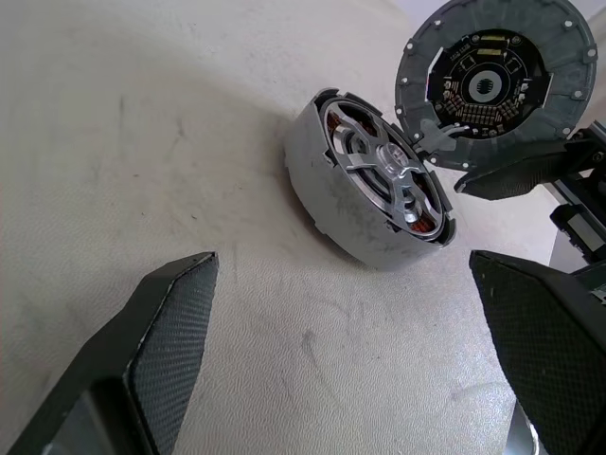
* **depth of the lid at (x=493, y=81):** 162 millimetres
* **straight-line distance the lid at (x=493, y=81) to the spoked rotor at (x=383, y=176):** 67 millimetres
* **true distance pixel (x=303, y=91) to pixel (x=260, y=427):** 175 millimetres
* **pixel (x=142, y=209) distance from pixel (x=101, y=20):** 88 millimetres
* **distance camera to the spoked rotor at (x=383, y=176):** 151 millimetres
